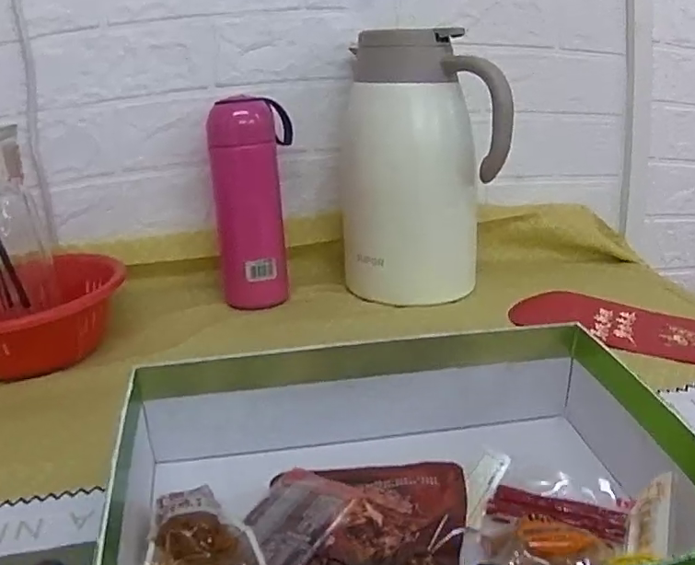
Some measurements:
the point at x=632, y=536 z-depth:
0.308 meters
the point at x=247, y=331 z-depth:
0.608 meters
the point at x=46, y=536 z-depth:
0.336 meters
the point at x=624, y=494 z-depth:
0.362 meters
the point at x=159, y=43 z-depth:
0.627 meters
